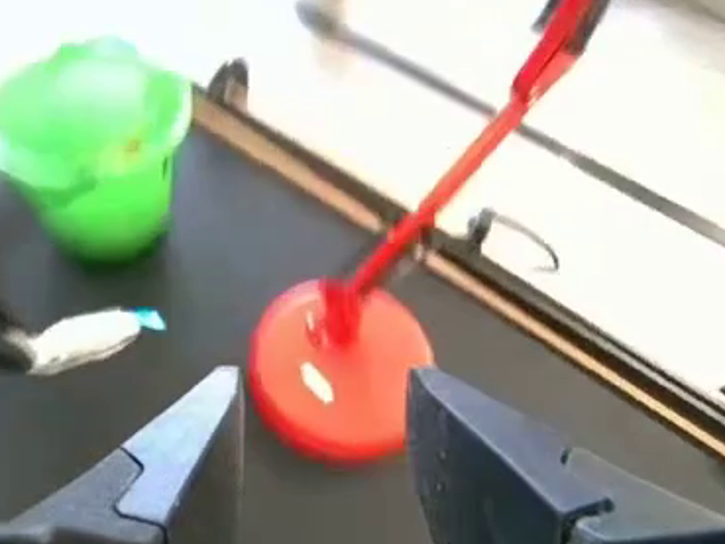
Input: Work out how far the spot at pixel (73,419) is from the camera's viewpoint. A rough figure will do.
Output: Approximately 466 mm.
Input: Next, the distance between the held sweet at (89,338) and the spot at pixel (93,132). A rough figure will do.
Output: Approximately 336 mm.
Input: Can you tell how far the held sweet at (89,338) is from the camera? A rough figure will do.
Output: Approximately 257 mm.
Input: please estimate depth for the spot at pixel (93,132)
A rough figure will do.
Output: Approximately 532 mm.
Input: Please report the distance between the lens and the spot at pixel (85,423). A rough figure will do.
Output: Approximately 466 mm.
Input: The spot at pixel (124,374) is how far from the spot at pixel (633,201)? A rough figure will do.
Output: Approximately 1865 mm.
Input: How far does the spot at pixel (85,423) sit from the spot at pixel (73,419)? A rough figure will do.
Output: Approximately 10 mm.
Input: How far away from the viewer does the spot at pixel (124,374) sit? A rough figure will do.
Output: Approximately 497 mm.
